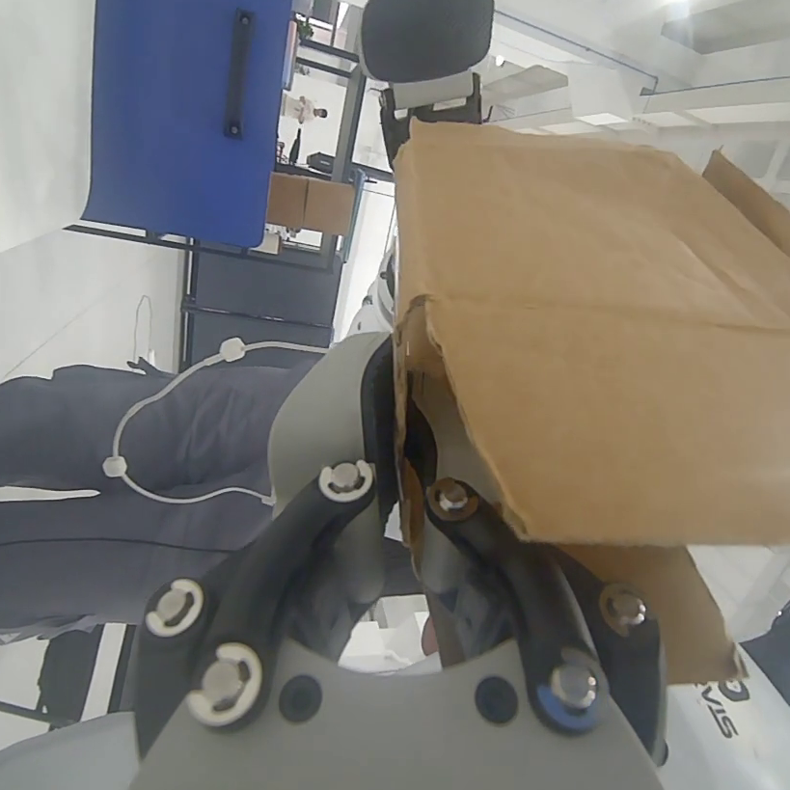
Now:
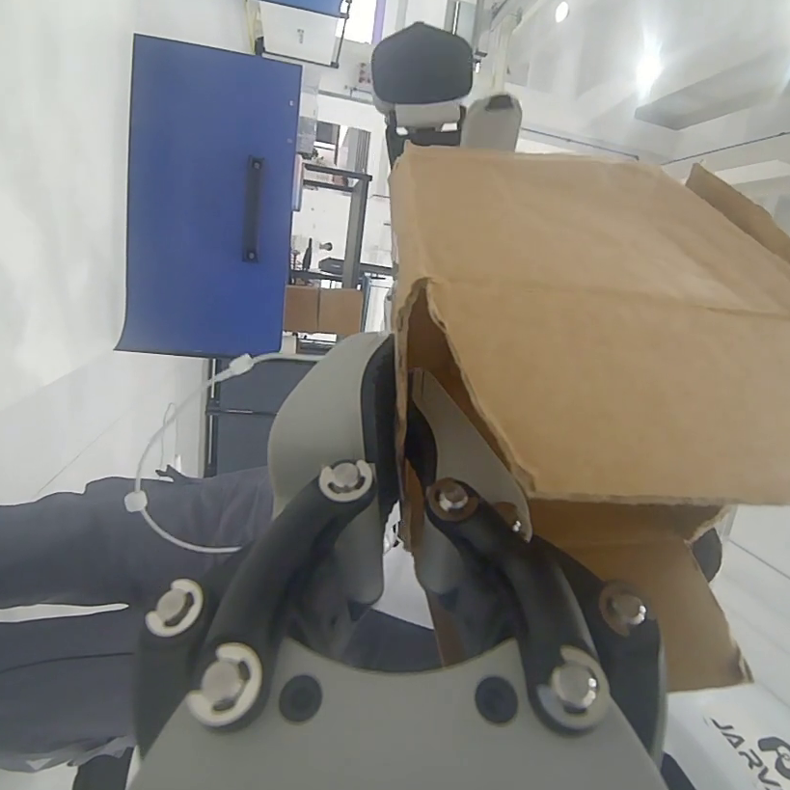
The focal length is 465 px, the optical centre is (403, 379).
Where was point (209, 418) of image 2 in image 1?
[184, 312]
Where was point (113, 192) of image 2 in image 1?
[78, 37]
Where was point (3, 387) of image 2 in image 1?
out of view
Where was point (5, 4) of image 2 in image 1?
out of view
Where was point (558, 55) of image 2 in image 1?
out of view
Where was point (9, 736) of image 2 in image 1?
out of view
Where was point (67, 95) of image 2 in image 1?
out of view
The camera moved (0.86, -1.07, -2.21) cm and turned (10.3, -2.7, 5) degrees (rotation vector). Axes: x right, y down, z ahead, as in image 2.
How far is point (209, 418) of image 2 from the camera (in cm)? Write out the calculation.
Match in image 1: (184, 312)
Lens distortion: small
Corrected for the turn = (184, 312) rotated by (-10.3, 2.7, -5) degrees = (210, 414)
Disparity in y = 414 - 418 = -4 px, too small to triangulate
Depth by eye ~ 451.1 cm
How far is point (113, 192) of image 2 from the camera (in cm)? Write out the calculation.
Match in image 1: (78, 37)
Lens distortion: too large to triangulate
Depth by eye ~ 48.8 cm
